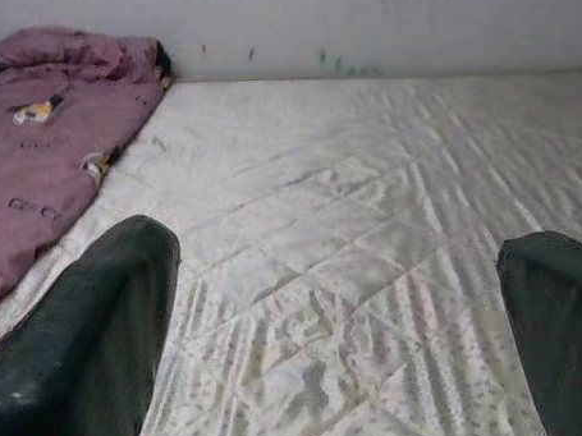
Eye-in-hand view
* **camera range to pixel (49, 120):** 43.6 in.
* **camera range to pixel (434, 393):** 20.5 in.
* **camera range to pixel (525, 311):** 3.7 in.
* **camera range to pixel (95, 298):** 2.7 in.
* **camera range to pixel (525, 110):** 44.5 in.
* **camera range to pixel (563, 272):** 3.2 in.
